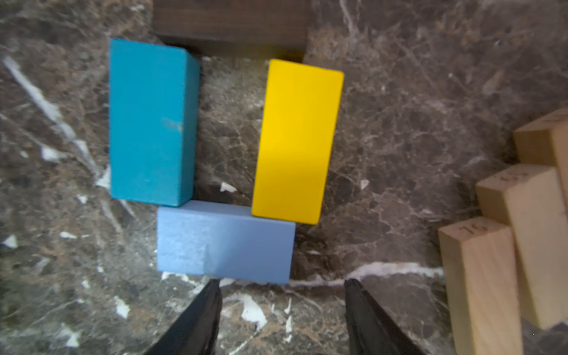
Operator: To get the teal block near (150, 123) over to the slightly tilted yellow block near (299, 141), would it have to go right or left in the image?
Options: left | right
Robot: right
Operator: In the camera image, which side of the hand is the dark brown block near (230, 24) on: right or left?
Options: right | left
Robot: left
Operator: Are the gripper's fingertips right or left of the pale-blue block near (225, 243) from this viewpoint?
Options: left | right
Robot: right
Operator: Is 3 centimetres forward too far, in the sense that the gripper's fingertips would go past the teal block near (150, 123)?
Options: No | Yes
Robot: Yes
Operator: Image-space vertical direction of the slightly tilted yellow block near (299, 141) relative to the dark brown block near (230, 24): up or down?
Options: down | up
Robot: down
